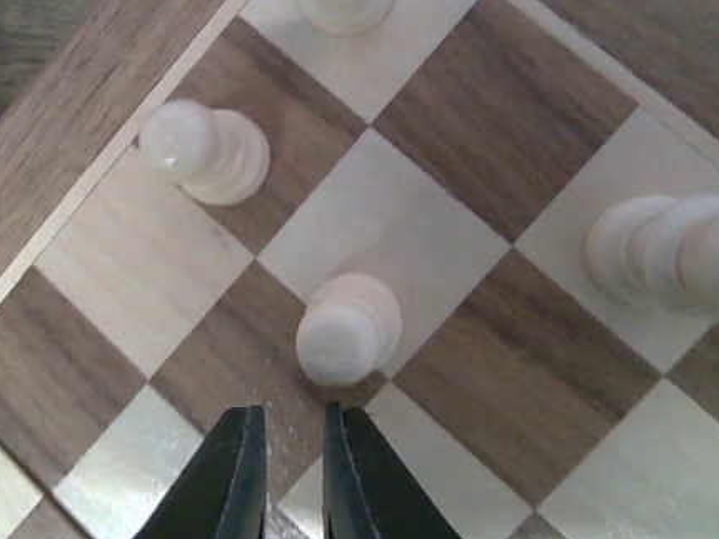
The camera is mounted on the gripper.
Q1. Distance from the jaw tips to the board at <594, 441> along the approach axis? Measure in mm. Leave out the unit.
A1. 7

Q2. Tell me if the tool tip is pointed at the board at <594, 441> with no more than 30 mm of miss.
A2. no

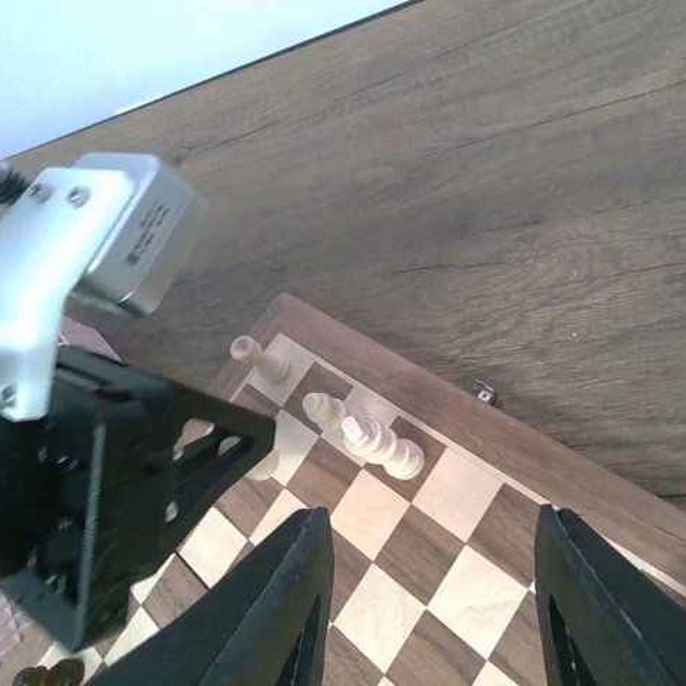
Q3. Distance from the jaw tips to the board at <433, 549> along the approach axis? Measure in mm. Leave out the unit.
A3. 104

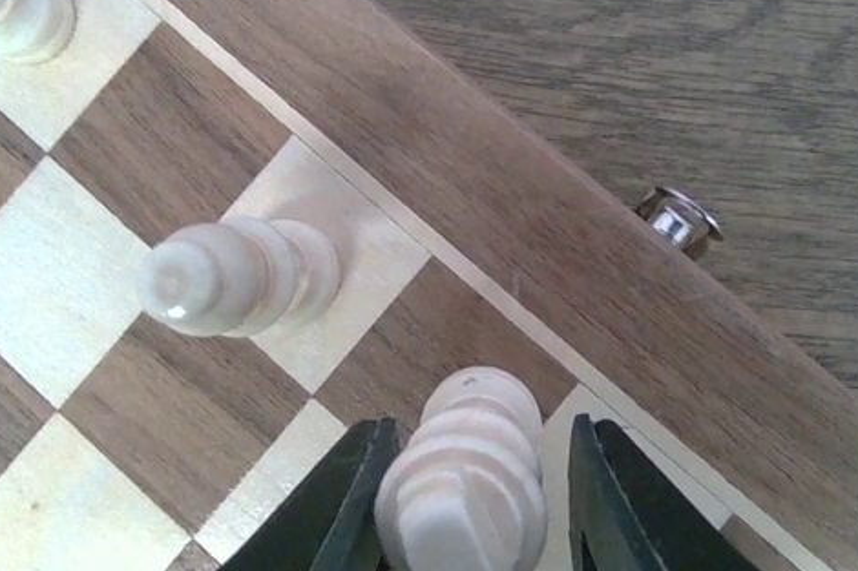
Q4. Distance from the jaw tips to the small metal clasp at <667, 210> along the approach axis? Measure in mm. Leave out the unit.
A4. 41

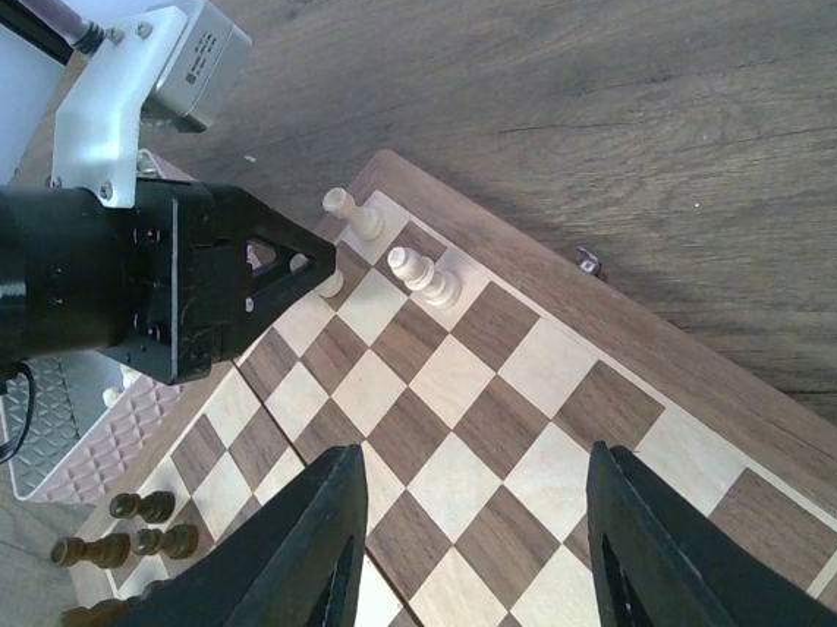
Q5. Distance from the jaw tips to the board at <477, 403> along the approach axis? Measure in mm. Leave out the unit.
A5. 119

